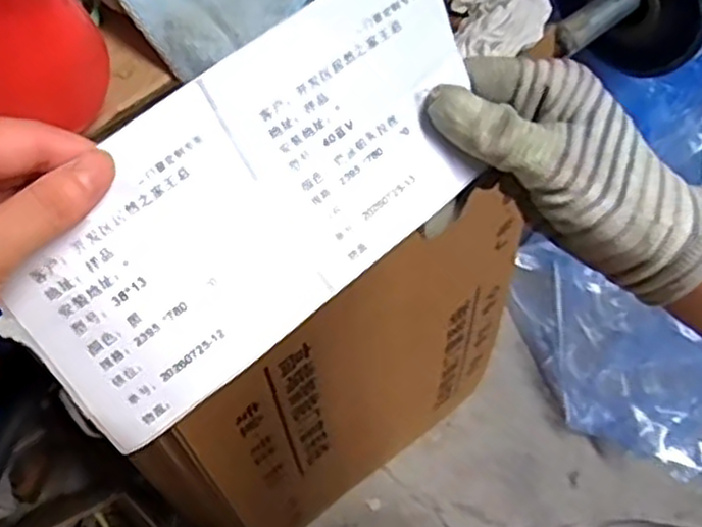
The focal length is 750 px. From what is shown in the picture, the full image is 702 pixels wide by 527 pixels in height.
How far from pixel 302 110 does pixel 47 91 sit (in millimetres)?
174

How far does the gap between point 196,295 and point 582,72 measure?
18.2 centimetres

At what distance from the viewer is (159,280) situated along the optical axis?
0.271 metres

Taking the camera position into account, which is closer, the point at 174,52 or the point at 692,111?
the point at 174,52

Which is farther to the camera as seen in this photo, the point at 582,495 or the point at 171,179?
the point at 582,495

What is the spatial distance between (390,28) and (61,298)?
16.1 cm

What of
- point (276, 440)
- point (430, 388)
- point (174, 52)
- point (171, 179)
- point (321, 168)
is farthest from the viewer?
point (430, 388)

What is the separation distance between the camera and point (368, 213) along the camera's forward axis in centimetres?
30.9

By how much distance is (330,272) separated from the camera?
0.991ft

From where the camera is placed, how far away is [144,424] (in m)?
0.276

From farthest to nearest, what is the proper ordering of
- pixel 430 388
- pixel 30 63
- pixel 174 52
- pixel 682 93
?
pixel 682 93, pixel 430 388, pixel 174 52, pixel 30 63

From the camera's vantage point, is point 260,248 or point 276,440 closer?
point 260,248

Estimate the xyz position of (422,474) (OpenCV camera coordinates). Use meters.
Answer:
(0.124, 0.379, 1.412)

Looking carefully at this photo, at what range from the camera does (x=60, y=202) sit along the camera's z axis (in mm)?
236

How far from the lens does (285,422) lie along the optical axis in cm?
85.0

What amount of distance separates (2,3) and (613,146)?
0.269 meters

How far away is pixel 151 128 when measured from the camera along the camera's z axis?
26.2 cm

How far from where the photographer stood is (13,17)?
1.089 feet

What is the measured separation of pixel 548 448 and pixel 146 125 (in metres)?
1.325

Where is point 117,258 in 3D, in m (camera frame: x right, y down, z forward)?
(-0.084, -0.002, 0.263)

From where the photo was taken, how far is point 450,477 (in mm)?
1420

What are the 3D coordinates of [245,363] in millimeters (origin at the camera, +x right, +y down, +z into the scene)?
(-41, 38, 289)
